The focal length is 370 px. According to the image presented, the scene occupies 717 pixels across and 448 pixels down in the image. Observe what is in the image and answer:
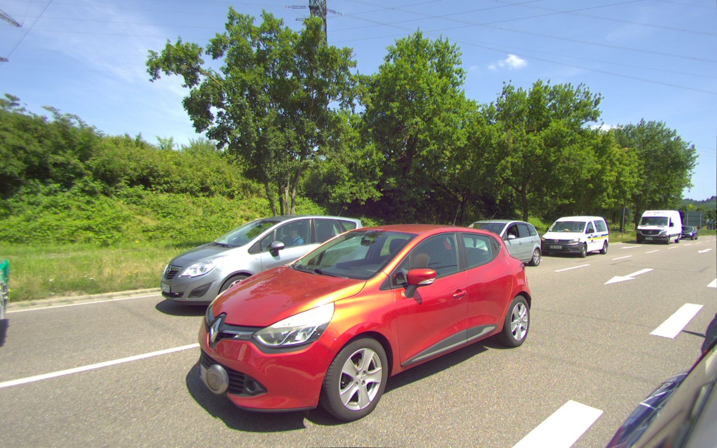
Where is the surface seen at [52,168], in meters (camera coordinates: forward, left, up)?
(16.50, 13.41, 2.21)

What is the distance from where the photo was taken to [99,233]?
14293 millimetres

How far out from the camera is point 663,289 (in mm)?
8271

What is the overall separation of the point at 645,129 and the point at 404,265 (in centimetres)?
5428

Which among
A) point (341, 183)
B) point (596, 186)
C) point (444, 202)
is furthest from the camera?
point (444, 202)

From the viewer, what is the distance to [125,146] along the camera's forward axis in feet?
70.0

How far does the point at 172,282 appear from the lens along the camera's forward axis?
5.74 m

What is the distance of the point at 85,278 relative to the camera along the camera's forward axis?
7470mm

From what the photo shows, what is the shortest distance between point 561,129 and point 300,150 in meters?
16.0

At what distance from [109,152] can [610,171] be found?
34.2 metres

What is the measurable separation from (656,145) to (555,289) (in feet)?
156

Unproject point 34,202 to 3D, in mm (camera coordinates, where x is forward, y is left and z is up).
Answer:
(15136, 13050, 693)

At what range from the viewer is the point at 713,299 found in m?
7.31

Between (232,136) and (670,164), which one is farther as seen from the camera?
(670,164)

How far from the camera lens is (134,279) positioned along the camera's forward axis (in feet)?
26.1

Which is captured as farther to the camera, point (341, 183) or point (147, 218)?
point (341, 183)

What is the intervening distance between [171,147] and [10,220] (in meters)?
12.4

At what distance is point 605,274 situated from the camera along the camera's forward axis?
1040 cm

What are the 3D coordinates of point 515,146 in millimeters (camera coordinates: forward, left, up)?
(22508, -9849, 4292)

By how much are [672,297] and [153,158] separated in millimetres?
22579

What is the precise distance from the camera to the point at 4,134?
13066 mm

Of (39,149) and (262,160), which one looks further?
(39,149)

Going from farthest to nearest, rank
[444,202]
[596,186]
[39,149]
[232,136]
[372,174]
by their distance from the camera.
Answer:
1. [444,202]
2. [596,186]
3. [372,174]
4. [39,149]
5. [232,136]
